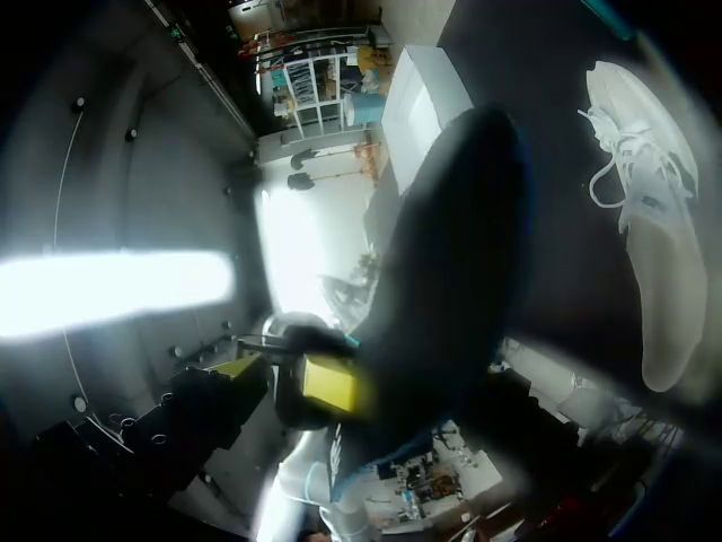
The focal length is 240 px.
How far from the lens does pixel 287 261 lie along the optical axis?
4534 millimetres

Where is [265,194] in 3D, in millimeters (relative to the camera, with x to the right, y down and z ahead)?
(-1782, -1604, 4420)

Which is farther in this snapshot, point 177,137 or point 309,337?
point 177,137

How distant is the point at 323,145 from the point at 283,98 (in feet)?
4.508

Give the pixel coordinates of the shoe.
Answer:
(654, 260)

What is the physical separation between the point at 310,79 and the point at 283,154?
1965 millimetres

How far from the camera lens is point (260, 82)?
3266 mm

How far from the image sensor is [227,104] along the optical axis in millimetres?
3079

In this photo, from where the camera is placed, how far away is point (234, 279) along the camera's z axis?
4327 mm

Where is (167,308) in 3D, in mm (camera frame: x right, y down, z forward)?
(-2524, 472, 2488)

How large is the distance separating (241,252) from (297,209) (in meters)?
1.433

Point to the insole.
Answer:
(452, 248)

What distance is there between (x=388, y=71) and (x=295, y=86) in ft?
4.868

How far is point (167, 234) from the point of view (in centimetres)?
256.2

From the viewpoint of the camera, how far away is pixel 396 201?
44.59 inches

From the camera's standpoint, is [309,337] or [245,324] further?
[245,324]

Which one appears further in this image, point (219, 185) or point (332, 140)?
point (332, 140)

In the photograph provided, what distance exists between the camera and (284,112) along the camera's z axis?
11.053 feet

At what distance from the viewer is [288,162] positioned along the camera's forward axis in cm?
442.0
